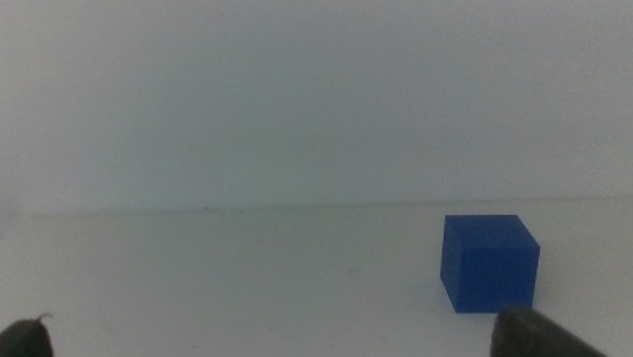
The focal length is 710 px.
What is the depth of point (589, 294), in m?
0.505
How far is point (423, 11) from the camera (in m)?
0.585
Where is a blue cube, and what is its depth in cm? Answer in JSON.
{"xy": [490, 244], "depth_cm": 46.4}
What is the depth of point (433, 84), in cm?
60.9
